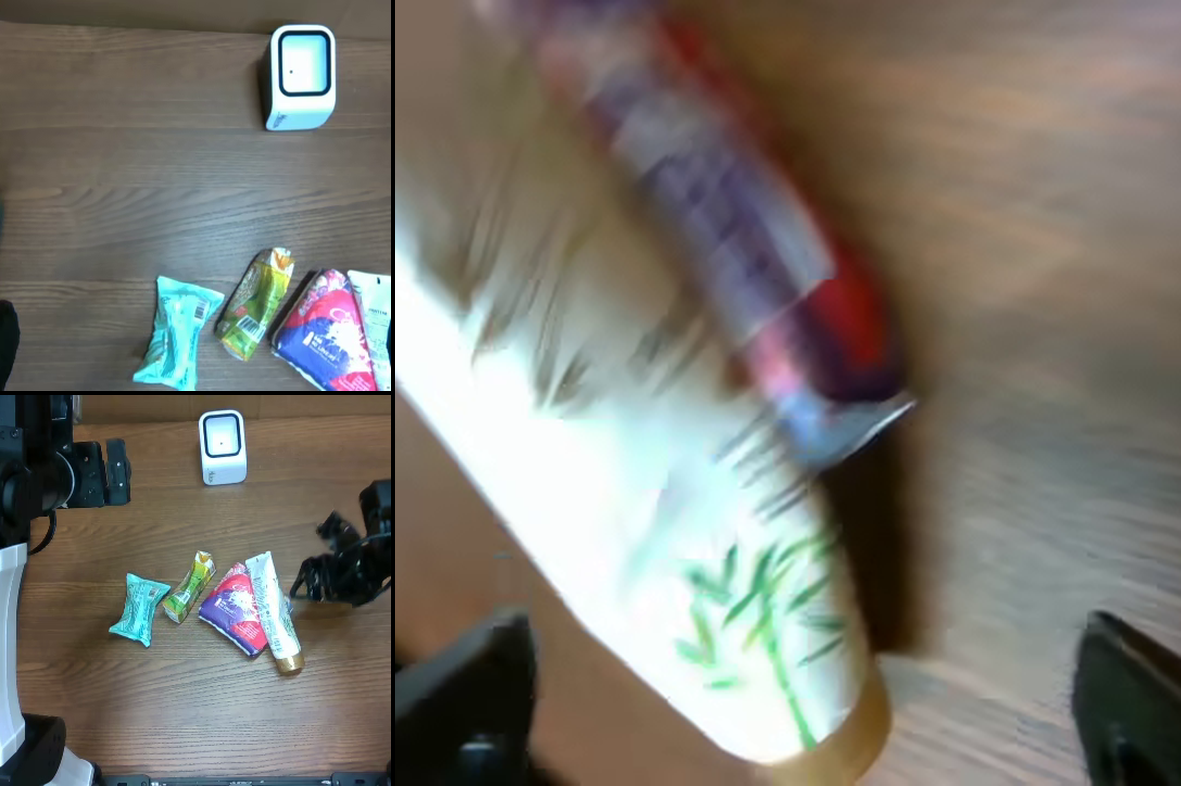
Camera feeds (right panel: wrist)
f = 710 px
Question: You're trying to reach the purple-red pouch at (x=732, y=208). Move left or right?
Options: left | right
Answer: left

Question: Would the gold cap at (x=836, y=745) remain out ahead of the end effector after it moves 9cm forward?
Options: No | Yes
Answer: No

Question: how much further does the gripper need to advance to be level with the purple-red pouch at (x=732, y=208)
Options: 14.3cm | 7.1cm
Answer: 7.1cm

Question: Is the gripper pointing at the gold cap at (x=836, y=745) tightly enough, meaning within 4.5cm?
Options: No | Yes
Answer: No

